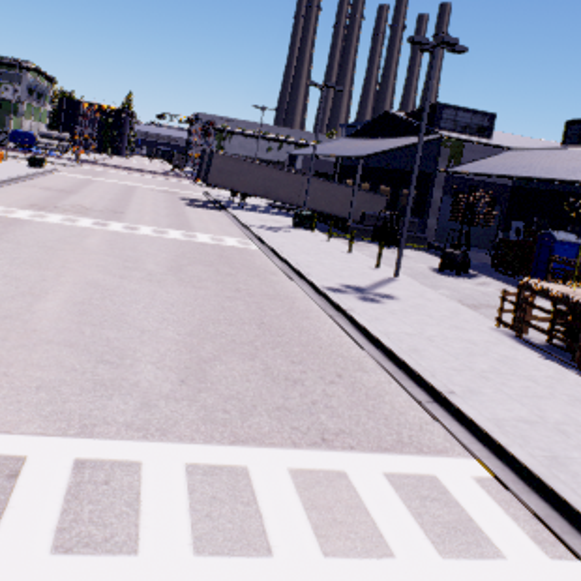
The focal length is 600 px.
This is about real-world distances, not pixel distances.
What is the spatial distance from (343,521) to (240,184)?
41.9 m

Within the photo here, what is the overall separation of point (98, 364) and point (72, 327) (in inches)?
87.2

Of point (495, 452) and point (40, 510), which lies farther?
point (495, 452)

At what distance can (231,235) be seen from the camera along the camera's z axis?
107ft

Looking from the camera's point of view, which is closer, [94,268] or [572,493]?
[572,493]

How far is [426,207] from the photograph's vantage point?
43273mm

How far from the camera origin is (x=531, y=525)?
825 centimetres

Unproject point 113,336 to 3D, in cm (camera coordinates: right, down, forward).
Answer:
(-372, 88, 1278)

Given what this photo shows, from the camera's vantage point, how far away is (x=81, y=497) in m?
7.15

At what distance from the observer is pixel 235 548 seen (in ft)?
22.2

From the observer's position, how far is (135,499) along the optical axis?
7.29 meters

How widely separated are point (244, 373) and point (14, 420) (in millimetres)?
4450

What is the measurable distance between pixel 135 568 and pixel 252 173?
1702 inches

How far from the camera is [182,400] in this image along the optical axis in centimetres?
1022

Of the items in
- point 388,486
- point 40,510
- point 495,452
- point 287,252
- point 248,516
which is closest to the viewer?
point 40,510

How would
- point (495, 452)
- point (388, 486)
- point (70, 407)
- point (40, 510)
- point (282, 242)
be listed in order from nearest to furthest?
point (40, 510), point (388, 486), point (70, 407), point (495, 452), point (282, 242)

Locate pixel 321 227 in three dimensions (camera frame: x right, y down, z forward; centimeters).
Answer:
(264, -565, 5128)

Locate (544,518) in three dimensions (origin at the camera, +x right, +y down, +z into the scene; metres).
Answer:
(3.33, 2.92, 8.35)

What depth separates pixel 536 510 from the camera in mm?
8515

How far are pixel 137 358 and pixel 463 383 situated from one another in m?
6.62

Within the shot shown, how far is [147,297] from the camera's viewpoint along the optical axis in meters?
16.4

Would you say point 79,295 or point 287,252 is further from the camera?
point 287,252

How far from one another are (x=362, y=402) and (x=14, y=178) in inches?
1512
